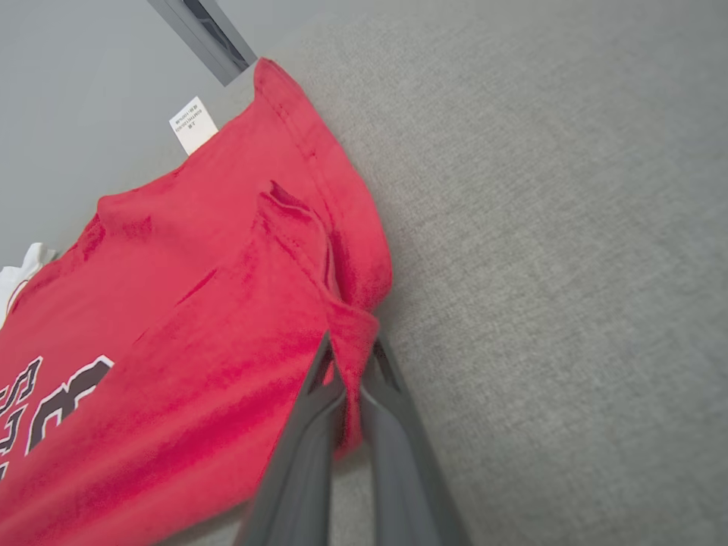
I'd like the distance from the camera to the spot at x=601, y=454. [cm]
7.6 cm.
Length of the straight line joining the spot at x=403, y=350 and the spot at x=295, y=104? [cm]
15.7 cm.
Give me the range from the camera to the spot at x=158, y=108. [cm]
58.8 cm.
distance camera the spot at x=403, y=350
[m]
0.112 m.
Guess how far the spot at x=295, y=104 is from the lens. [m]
0.208 m.
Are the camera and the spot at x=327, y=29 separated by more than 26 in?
No.
